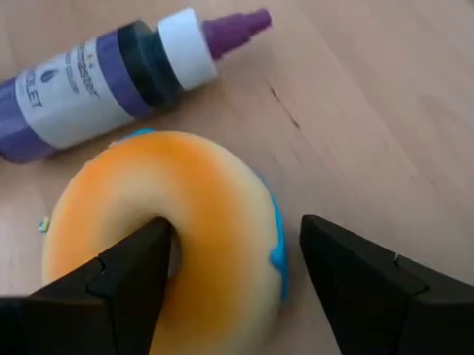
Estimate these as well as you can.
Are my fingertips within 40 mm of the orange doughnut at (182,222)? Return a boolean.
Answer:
true
